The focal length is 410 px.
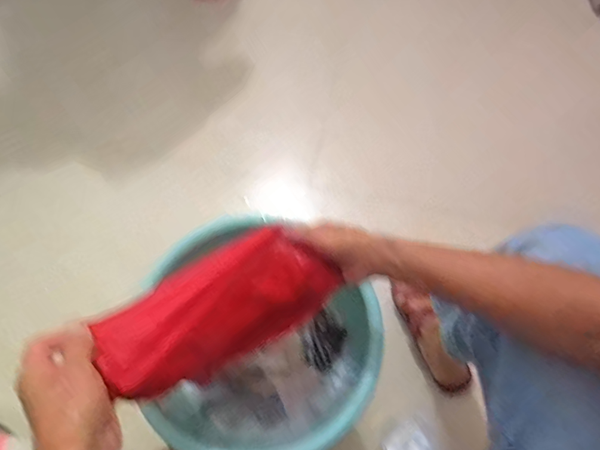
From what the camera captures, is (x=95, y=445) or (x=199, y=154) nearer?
(x=95, y=445)

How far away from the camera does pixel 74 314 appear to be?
2.969ft

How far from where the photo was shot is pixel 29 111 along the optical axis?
1.099 metres

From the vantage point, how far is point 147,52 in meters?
1.169

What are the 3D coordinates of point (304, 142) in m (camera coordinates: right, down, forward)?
(0.012, -0.209, 1.039)

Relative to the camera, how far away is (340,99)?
1.051 m

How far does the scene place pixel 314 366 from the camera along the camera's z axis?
643mm

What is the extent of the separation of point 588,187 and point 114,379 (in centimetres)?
104.5

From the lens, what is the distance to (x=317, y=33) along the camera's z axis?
3.647 feet

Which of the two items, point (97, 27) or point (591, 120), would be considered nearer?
point (591, 120)

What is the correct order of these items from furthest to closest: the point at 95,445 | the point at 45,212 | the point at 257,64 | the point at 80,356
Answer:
the point at 257,64 > the point at 45,212 > the point at 80,356 > the point at 95,445

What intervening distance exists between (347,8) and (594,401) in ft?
3.494

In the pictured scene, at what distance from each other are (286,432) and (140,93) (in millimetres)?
961

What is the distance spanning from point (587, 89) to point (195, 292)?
46.94 inches

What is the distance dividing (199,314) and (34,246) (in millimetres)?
815

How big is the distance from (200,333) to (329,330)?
0.326 m

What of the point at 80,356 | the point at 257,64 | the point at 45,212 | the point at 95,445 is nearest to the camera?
the point at 95,445

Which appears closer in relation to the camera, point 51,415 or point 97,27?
point 51,415

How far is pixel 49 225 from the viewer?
1.019 meters

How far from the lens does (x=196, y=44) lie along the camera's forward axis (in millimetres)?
1181

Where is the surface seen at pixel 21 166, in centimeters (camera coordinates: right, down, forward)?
(-71.2, -15.1, 105.0)

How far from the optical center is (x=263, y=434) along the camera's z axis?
59.5 cm

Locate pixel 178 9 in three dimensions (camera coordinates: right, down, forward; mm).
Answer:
(-365, -649, 1233)
